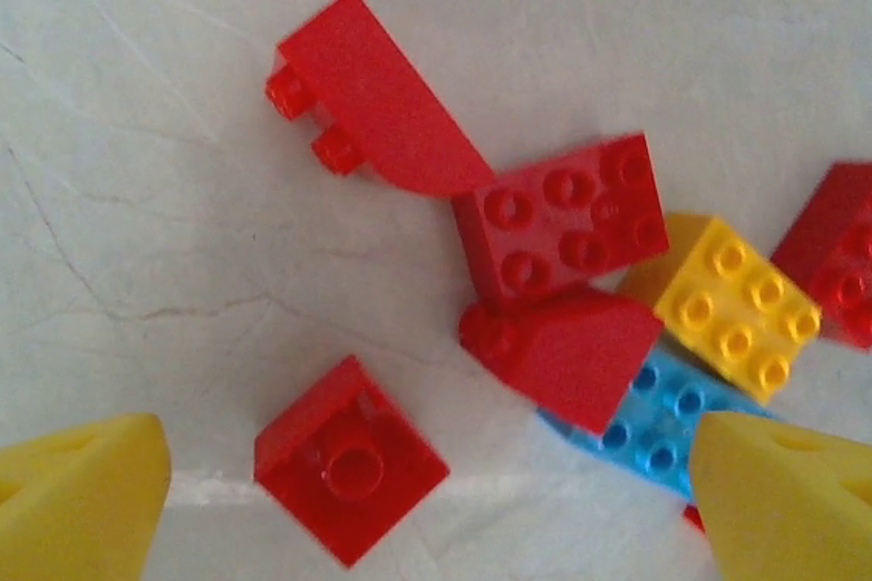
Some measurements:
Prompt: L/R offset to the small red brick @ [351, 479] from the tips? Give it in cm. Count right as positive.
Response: -1.7

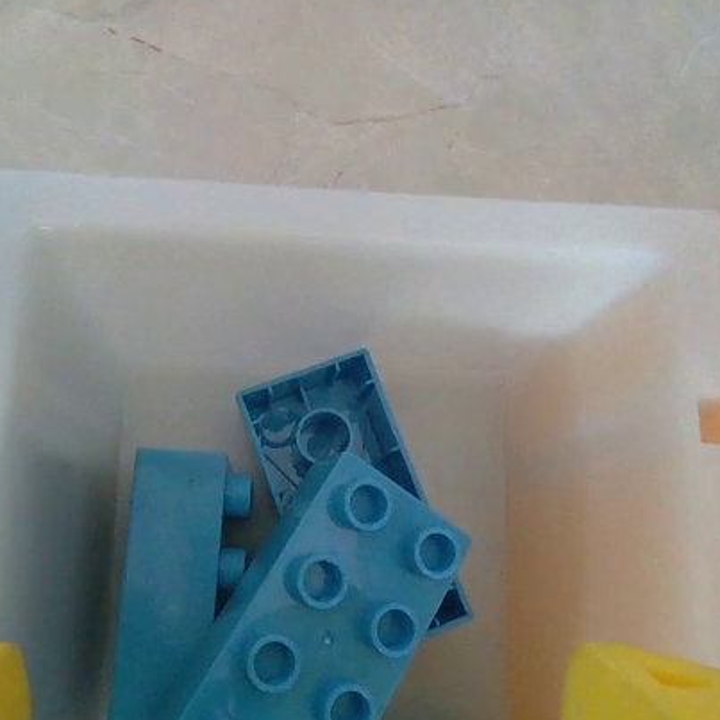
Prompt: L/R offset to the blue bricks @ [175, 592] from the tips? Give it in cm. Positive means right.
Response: -2.4

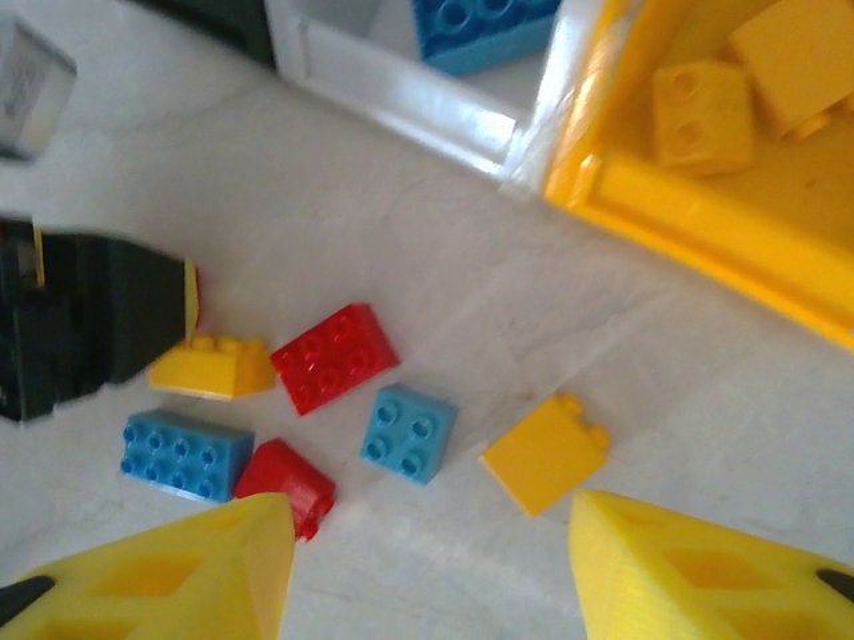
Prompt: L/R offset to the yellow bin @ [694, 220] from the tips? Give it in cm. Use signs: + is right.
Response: 8.2

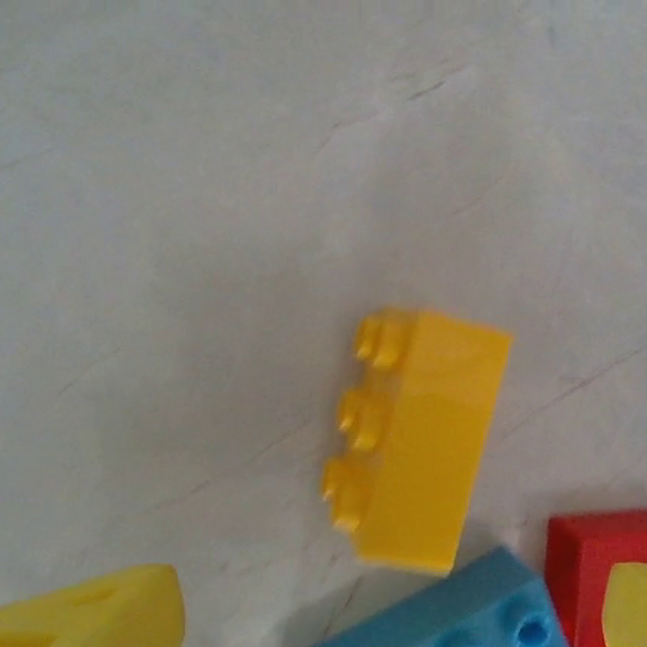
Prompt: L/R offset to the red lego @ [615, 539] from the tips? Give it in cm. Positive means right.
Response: 5.4

